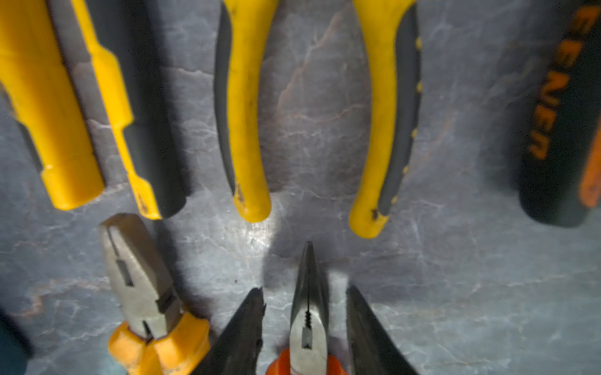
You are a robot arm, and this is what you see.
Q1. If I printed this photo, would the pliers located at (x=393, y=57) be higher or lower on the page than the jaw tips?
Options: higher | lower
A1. higher

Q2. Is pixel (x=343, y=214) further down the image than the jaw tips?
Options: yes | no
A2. no

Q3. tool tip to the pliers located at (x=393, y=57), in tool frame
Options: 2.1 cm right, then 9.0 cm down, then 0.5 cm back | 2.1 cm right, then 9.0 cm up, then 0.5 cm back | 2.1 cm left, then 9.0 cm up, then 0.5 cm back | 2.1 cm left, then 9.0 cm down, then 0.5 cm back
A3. 2.1 cm right, then 9.0 cm up, then 0.5 cm back

